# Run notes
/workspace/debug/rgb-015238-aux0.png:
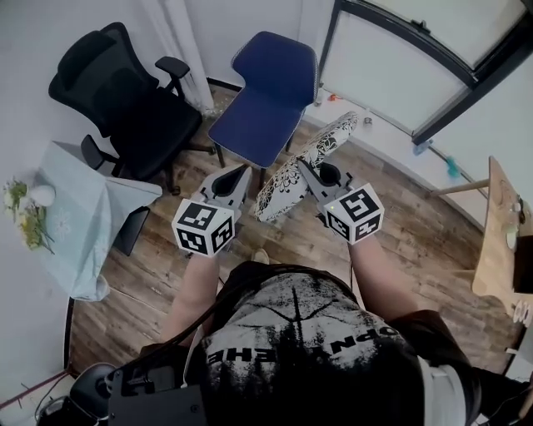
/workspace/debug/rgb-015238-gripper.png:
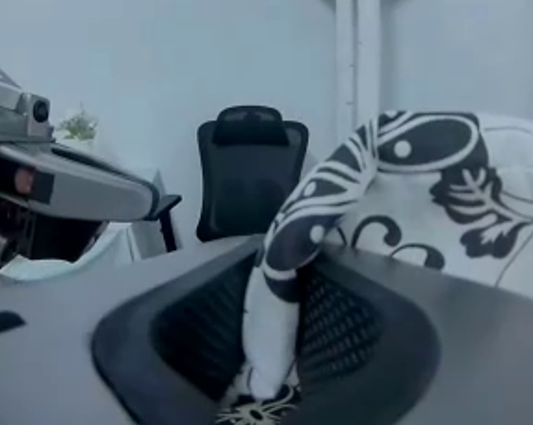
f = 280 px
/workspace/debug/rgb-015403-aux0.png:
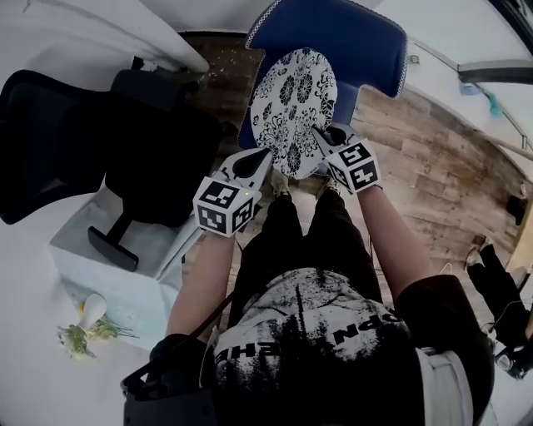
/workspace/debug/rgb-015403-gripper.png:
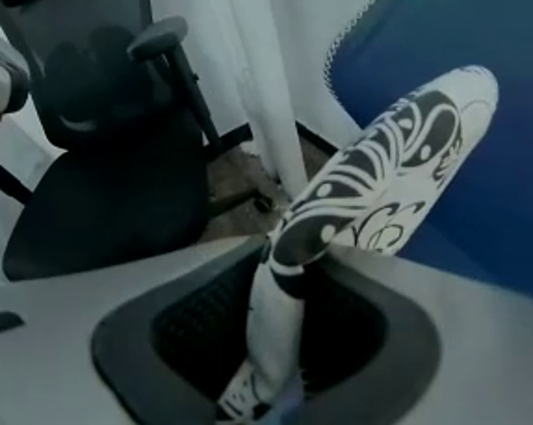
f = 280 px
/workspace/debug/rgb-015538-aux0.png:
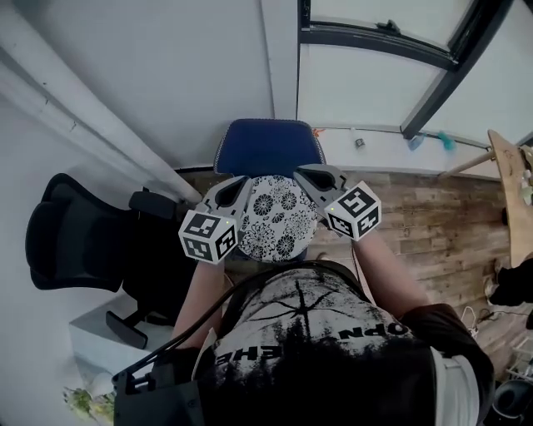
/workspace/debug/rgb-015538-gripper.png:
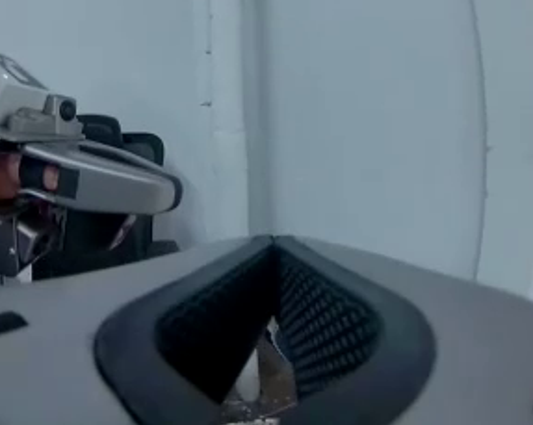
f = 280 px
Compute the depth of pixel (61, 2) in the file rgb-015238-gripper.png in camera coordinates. I'd estimate 36.2 inches.
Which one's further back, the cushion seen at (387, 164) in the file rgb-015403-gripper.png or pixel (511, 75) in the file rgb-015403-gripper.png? Looks like pixel (511, 75) in the file rgb-015403-gripper.png.
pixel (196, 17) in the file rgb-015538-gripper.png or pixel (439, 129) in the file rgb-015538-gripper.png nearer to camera Pixel (439, 129) in the file rgb-015538-gripper.png is nearer.
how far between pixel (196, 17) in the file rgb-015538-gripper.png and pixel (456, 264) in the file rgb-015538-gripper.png It comes to 36.9 inches.
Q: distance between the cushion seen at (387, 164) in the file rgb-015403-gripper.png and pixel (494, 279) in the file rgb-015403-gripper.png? 12.6 inches
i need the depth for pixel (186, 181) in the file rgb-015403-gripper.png Around 22.3 inches.
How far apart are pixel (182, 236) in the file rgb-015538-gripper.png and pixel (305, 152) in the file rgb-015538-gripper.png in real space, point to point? It's about 30.5 inches.
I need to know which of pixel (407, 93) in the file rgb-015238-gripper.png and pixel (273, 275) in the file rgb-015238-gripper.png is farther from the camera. Pixel (407, 93) in the file rgb-015238-gripper.png is further away.
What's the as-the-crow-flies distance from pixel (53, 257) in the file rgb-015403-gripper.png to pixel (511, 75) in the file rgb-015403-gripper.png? About 29.6 inches, straight-line.
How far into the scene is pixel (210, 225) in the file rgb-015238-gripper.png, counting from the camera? About 52.0 inches from the camera.
